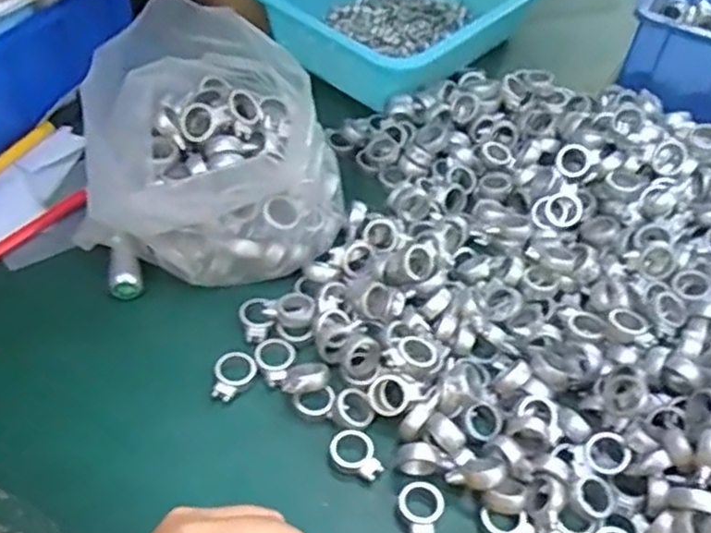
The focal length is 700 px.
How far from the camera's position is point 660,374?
42.8cm

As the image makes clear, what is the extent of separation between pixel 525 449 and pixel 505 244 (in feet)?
0.536

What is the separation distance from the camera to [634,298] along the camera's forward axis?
0.473m

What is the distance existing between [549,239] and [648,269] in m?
0.071

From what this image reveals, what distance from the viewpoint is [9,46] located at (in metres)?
0.547

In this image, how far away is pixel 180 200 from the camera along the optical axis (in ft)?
1.528

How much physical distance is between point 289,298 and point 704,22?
0.525 metres

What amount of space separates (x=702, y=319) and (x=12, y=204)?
494mm

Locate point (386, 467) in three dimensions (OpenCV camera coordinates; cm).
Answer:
(1.9, 12.3, 40.9)

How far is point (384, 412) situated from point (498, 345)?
9.5cm

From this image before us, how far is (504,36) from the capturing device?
0.717 m

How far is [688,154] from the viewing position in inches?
20.87

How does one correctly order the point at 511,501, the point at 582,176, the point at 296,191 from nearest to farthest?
the point at 511,501
the point at 296,191
the point at 582,176

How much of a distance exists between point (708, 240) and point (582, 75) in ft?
1.434

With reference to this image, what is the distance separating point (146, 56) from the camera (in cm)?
51.1

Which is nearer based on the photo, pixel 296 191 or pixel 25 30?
pixel 296 191

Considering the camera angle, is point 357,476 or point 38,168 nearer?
point 357,476

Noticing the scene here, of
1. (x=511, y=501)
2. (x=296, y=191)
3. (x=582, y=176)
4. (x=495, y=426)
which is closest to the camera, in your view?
(x=511, y=501)

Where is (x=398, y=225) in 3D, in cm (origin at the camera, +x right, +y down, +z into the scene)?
(3.2, -2.7, 52.0)

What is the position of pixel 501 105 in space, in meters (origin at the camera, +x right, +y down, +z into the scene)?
(0.127, -0.135, 0.627)

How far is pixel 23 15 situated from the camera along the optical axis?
0.545 metres

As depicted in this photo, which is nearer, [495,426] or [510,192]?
[495,426]

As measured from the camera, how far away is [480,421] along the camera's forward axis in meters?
0.430
